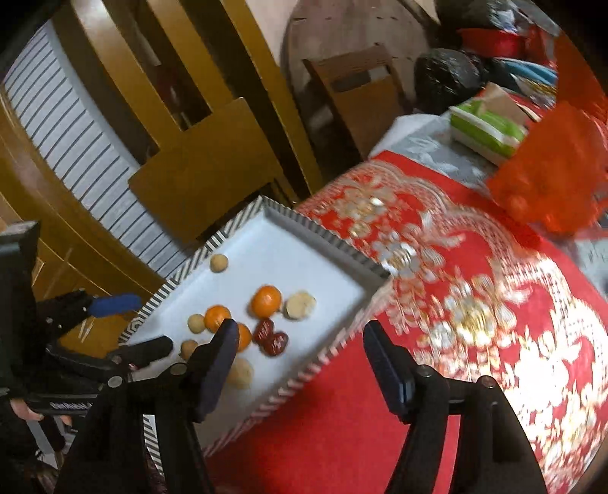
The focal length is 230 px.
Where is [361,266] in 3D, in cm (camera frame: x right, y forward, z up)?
(6.2, 23.0, -0.4)

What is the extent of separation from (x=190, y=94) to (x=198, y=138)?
6.75 inches

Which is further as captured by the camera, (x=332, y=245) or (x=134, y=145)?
(x=134, y=145)

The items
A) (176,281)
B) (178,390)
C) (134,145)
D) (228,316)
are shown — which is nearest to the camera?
(178,390)

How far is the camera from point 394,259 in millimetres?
244

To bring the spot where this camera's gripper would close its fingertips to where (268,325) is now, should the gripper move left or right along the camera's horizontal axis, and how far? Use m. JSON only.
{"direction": "left", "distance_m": 0.034}

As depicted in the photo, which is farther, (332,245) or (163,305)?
(163,305)

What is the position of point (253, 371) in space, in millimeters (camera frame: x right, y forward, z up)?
(-48, 219, -113)

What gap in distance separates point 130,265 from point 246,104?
0.594m

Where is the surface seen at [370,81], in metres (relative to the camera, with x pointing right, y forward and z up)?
(0.270, 0.668, 0.694)

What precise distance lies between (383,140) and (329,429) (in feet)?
2.614

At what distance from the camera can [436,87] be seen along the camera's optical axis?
537 mm

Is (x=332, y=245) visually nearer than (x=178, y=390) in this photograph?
No

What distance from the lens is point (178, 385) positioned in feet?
0.221

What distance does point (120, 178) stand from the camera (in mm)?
466

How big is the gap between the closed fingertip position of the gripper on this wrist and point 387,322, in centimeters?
11.8

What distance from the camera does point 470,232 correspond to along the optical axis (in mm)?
224

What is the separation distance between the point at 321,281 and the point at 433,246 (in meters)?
0.135

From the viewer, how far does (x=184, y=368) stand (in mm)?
76

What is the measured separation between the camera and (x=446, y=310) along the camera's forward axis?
19.2 cm

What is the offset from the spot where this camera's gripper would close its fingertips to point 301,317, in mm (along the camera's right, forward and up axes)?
(1, 99, -19)

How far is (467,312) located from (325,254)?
0.173 m

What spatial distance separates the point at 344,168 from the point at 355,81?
354mm

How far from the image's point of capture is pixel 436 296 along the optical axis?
0.669 ft

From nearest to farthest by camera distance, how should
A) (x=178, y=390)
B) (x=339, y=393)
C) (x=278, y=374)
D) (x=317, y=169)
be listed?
(x=178, y=390)
(x=339, y=393)
(x=278, y=374)
(x=317, y=169)

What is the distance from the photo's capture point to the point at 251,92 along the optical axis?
0.568m

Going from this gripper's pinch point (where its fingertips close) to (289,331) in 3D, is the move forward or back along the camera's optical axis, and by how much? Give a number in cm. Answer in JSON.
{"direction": "forward", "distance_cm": 10.6}
